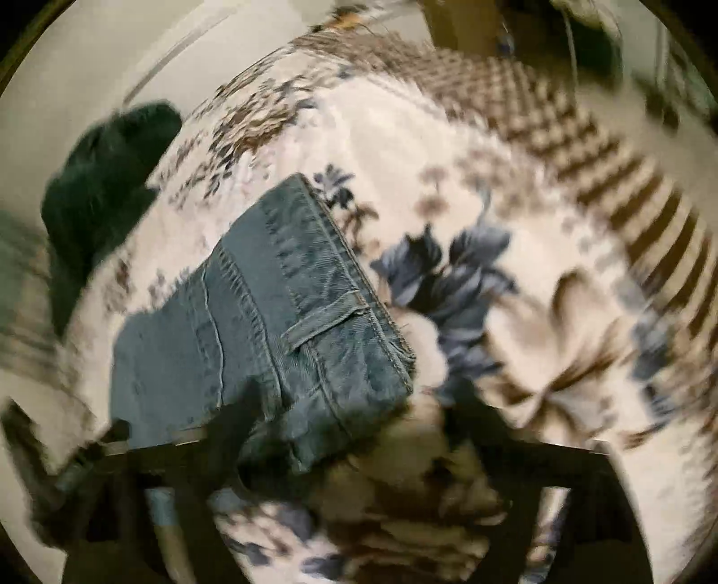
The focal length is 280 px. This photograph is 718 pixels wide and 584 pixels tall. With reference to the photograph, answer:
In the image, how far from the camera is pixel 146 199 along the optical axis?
44.9 centimetres

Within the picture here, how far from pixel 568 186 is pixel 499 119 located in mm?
71

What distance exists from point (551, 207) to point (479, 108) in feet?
0.328

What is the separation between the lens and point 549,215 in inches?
4.31

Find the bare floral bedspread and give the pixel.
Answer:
(515,189)

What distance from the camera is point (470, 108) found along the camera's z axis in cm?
15.2

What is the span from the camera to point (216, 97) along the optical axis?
22.67 inches

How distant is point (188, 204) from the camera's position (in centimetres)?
31.3

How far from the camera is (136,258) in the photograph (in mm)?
344

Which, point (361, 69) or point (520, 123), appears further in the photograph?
point (361, 69)

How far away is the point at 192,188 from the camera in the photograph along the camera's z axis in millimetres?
330

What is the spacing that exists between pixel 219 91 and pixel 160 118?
14.95 inches

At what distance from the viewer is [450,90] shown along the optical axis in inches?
6.57

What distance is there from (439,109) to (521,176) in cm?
9.2

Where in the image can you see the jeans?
(269,324)

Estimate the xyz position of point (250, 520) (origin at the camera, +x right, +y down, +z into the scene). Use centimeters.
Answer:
(-7.4, 15.2, 13.8)

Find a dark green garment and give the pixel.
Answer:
(103,179)

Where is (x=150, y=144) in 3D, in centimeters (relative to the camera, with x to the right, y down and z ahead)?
(-70.5, -54.3, 62.3)
